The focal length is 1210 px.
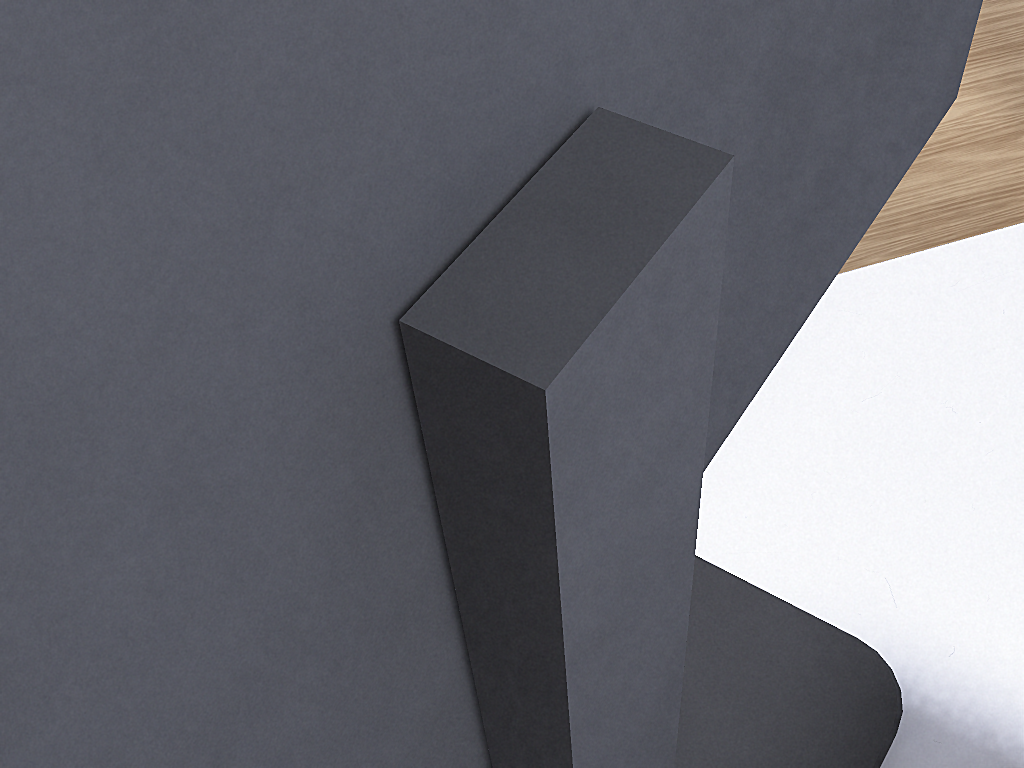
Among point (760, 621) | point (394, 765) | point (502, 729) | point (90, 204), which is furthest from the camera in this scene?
point (760, 621)

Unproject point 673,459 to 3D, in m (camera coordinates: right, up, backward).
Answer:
(0.031, -0.015, -0.234)

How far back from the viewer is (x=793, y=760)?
0.40 metres

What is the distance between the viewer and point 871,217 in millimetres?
431

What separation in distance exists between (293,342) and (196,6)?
4.9 cm

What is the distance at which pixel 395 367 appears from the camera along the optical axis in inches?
7.15

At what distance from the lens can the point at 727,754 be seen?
1.332ft

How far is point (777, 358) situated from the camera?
0.40 metres

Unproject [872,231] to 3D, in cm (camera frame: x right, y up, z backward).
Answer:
(46.2, 19.6, -155.2)

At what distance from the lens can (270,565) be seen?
174mm

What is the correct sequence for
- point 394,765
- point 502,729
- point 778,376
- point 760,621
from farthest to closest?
point 778,376 > point 760,621 > point 502,729 > point 394,765

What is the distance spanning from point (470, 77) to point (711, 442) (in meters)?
0.22

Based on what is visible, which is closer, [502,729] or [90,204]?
[90,204]

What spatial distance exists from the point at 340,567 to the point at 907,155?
0.32m

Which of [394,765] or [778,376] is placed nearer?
[394,765]

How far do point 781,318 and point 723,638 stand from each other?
0.12 metres

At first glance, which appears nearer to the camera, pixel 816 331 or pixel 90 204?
pixel 90 204

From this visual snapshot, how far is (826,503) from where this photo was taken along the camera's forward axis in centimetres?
47.7

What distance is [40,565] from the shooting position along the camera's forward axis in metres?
0.13

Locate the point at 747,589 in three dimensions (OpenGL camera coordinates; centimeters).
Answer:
(8.6, -7.5, -44.4)

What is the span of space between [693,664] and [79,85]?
356 mm

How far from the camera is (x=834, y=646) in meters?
0.43

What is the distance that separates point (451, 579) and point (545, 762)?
0.222 feet
